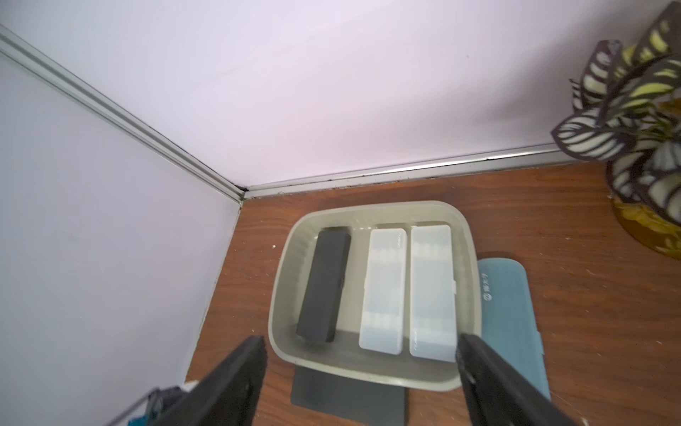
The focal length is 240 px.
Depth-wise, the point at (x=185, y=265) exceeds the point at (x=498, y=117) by 9.4 inches.
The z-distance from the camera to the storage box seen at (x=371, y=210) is 17.5 inches.
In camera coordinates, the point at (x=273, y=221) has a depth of 25.6 inches.
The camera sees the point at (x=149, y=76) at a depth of 16.3 inches.
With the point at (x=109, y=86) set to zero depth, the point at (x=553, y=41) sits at -6.3 inches.
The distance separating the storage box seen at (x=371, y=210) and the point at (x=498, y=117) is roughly 9.9 inches.
